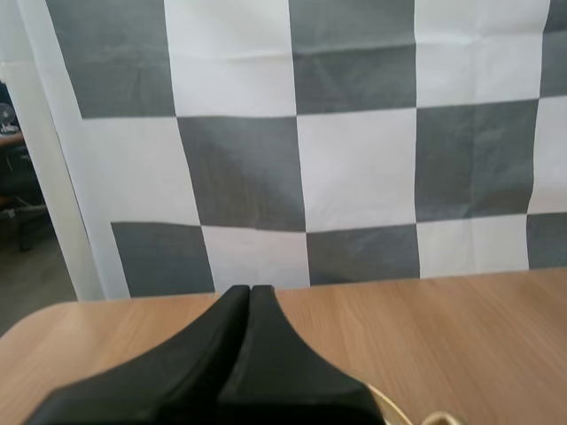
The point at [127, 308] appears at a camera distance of 46 centimetres.
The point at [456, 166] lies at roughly 47 centimetres from the camera.
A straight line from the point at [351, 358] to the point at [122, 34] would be 46 centimetres long.
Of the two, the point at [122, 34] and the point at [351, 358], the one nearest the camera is the point at [351, 358].
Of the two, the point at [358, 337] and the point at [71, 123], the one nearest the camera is the point at [358, 337].
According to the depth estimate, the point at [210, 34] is 43 centimetres from the camera.
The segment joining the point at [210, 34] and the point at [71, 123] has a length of 23 centimetres.
